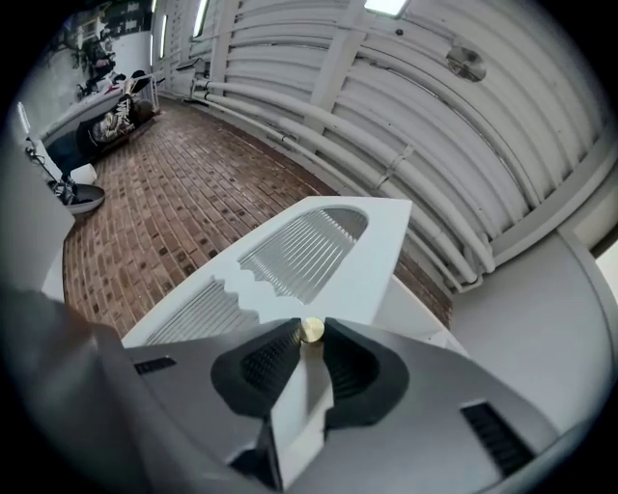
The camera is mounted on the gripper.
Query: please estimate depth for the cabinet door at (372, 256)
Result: approx. 17.4 centimeters
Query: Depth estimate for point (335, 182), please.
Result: approx. 112.1 centimeters
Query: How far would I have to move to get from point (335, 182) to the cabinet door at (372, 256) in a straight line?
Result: approx. 108.9 centimeters
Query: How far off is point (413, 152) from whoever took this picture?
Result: approx. 87.1 centimeters
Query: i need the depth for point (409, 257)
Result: approx. 102.7 centimeters
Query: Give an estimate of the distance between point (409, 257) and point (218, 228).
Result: approx. 129.2 centimeters
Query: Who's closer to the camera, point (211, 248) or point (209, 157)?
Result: point (211, 248)
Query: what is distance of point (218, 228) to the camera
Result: approx. 63.7 centimeters
